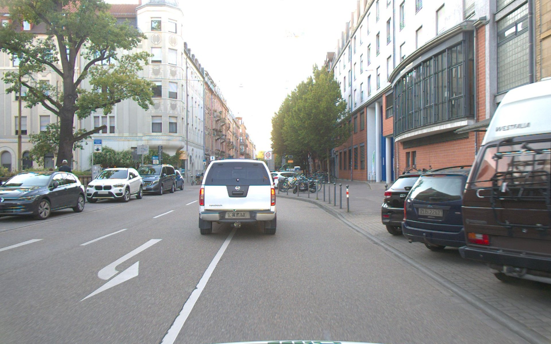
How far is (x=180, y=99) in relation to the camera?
171 feet

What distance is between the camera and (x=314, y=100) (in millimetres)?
46629

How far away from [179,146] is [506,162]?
1906 inches

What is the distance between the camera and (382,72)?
126 feet

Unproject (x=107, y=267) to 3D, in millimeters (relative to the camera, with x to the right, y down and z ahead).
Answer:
(-2770, 1502, 7453)

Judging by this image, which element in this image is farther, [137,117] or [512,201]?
[137,117]

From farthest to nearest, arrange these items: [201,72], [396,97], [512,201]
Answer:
1. [201,72]
2. [396,97]
3. [512,201]

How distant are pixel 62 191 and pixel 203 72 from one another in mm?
61584

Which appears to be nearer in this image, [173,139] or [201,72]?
[173,139]

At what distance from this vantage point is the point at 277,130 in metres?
69.3

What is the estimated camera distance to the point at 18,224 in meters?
13.3

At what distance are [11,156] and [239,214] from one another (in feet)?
165

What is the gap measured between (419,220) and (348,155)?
4764 centimetres

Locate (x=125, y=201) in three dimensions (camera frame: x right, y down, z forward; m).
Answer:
(-7.40, 1.48, 22.25)

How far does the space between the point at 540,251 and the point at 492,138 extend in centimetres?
150

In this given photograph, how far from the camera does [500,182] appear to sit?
5.40m

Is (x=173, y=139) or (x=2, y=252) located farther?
(x=173, y=139)

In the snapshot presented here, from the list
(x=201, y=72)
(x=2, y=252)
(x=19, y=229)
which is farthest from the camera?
(x=201, y=72)

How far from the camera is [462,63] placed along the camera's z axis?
21.1 meters

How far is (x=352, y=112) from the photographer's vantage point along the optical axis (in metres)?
50.8

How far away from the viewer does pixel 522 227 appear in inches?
207

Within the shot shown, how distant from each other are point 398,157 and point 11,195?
83.7 ft

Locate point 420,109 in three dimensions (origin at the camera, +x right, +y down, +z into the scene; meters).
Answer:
(7.74, -3.12, 25.46)
